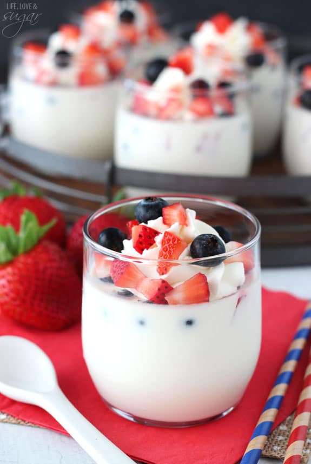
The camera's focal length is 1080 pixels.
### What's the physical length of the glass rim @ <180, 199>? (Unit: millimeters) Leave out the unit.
76

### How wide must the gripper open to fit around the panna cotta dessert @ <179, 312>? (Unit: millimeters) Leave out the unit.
73

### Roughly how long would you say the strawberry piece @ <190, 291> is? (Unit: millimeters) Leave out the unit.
18

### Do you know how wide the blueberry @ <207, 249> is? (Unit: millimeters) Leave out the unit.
14

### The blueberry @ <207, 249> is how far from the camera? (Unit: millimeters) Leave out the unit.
437

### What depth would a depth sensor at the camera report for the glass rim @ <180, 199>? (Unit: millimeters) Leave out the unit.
493

